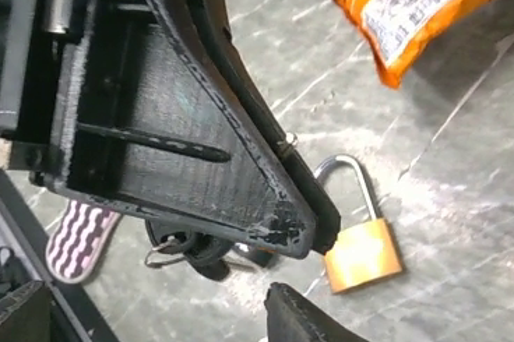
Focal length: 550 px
On which side should I place a label so it sits over the brass padlock @ <365, 256>, left or right?
1. left 2. right
Answer: 2
If the arm reached for the image centre instead of the brass padlock @ <365, 256>, which way would it need to shift to reach the brass padlock @ <365, 256>, right or left?
1. right 2. left
Answer: 1
